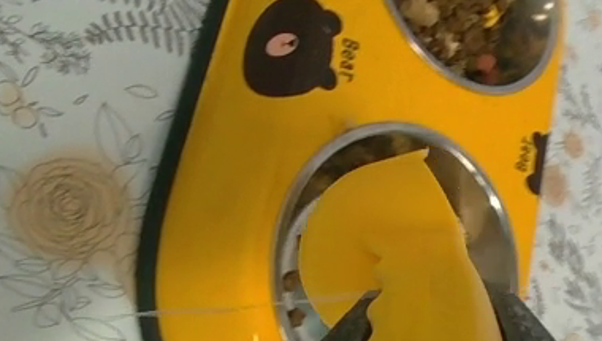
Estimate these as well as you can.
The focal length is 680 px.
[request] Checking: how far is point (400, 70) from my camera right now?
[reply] about 32.4 cm
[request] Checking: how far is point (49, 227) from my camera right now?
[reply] about 28.3 cm
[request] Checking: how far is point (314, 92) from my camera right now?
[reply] about 29.9 cm
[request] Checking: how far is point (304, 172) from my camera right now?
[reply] about 28.9 cm
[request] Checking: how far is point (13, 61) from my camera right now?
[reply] about 28.9 cm
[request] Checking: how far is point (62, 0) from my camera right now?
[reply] about 30.3 cm
